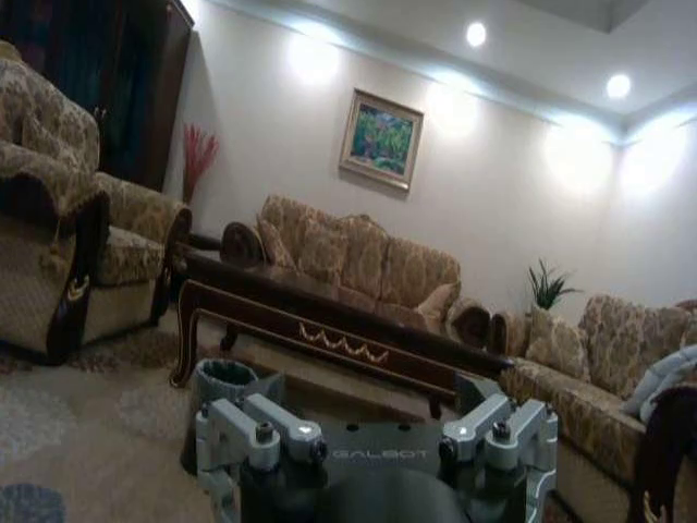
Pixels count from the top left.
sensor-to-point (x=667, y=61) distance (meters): 2.88
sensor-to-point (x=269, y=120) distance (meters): 3.72
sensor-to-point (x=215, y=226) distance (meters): 3.71
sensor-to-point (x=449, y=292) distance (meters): 3.07
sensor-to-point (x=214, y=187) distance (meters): 3.71
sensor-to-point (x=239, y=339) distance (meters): 2.68
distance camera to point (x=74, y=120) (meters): 2.15
